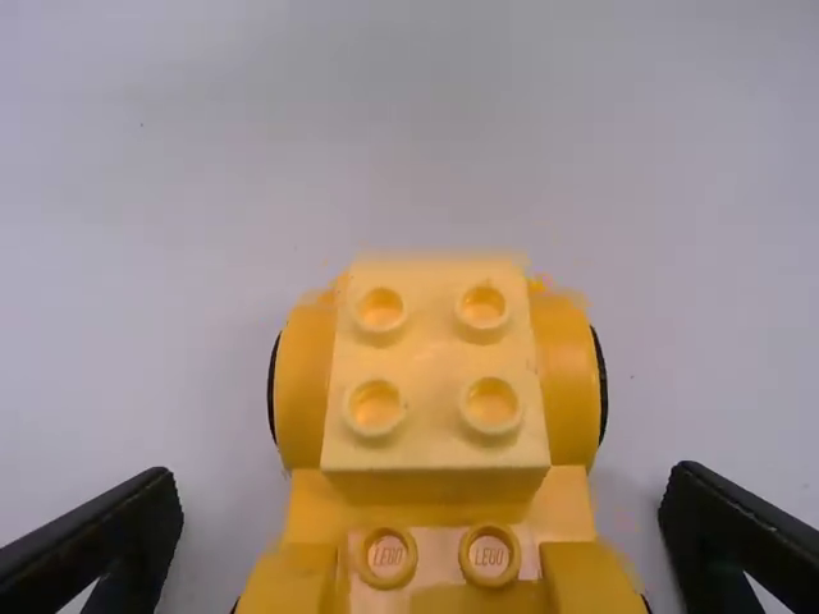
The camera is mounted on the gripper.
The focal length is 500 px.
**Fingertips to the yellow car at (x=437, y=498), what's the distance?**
0.7 inches.

